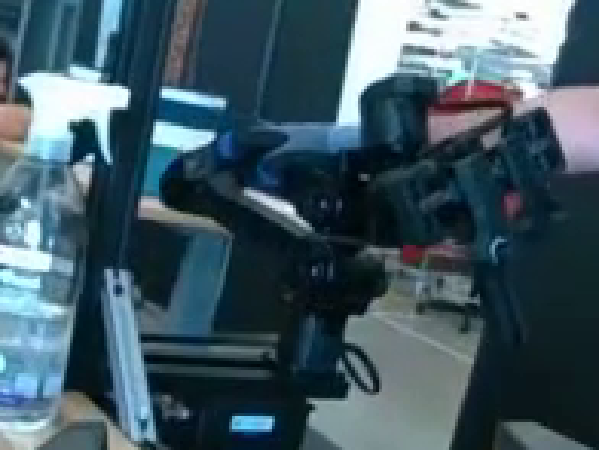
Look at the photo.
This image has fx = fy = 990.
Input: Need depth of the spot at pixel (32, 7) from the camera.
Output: 16.5 feet
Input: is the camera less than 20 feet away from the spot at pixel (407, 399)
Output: yes
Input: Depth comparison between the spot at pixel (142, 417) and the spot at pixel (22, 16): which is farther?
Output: the spot at pixel (22, 16)
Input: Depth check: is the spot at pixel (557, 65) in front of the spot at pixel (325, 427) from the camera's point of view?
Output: yes
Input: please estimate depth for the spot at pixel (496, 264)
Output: 2.4 feet
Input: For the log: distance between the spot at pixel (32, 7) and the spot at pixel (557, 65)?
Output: 10.2 feet
